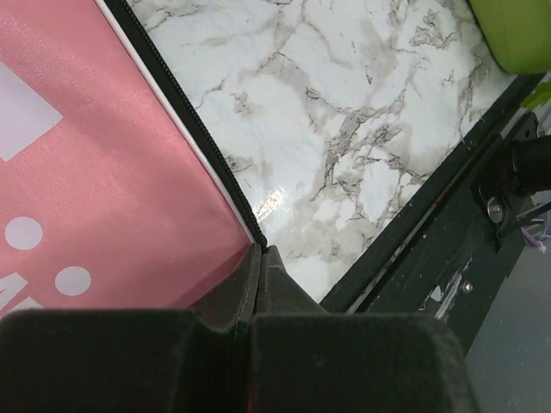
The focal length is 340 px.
Tell me whether the spot at pixel (297,197) is closer to the camera than the spot at pixel (246,305). Write 1 for yes and 0 for no. Answer: 0
Tell me whether the spot at pixel (394,44) is closer to the camera than the spot at pixel (216,218). Write 1 for yes and 0 for no. Answer: 0
Tell me whether the spot at pixel (178,213) is closer to the camera than the spot at pixel (399,160). Write 1 for yes and 0 for no. Answer: 1
Roughly how far is the spot at pixel (246,305) from the spot at pixel (216,218) in the actual scene? Answer: 7.8 cm
For this image, is the spot at pixel (385,268) less than 60 cm away from the camera? Write 1 for yes and 0 for no. Answer: 1
